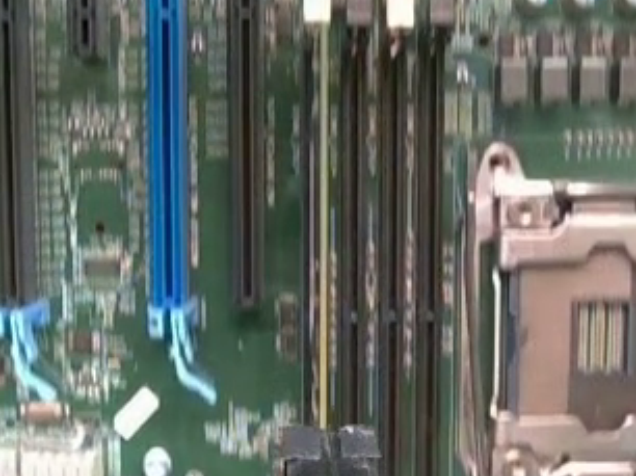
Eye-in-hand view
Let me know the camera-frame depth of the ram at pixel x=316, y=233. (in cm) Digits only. 22.0
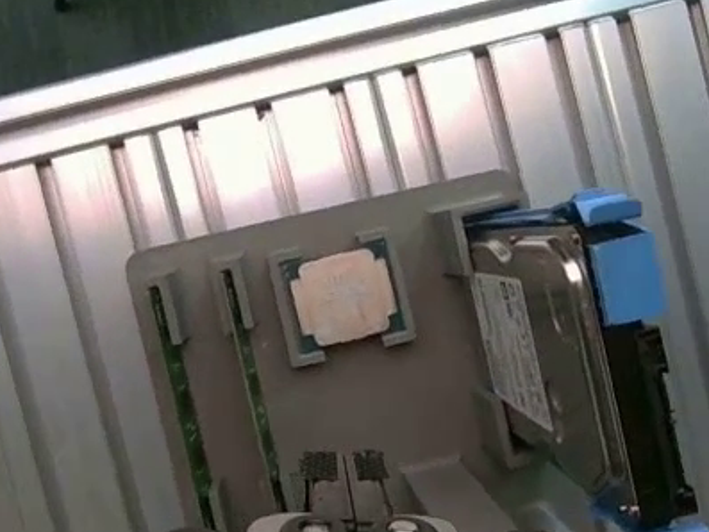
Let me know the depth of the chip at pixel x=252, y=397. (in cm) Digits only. 33.7
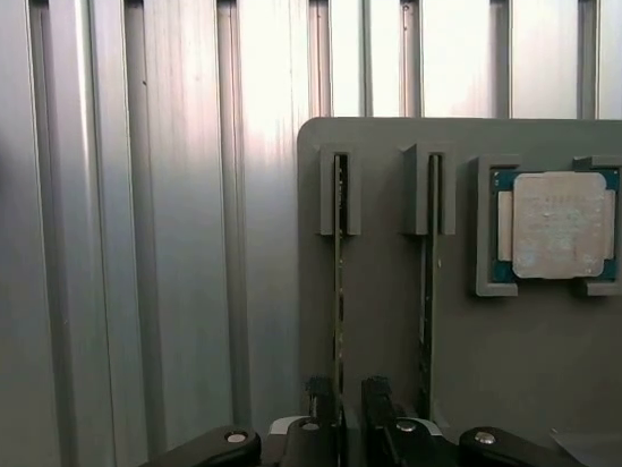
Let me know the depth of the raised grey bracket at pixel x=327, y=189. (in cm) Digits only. 17.1
